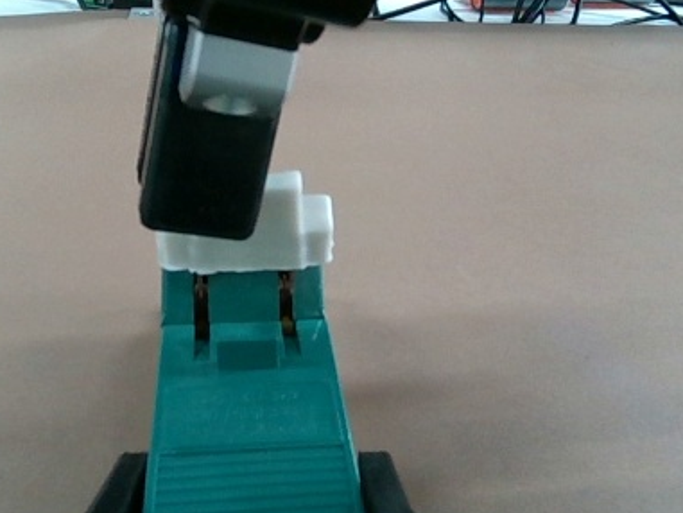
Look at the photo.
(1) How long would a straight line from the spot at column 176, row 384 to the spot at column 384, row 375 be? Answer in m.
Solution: 0.074
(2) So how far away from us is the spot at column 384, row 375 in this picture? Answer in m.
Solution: 0.208
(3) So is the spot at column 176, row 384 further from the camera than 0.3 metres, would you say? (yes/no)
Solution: no
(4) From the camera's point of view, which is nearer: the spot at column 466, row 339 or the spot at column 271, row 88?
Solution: spot at column 271, row 88
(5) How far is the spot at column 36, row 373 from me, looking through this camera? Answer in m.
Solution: 0.196
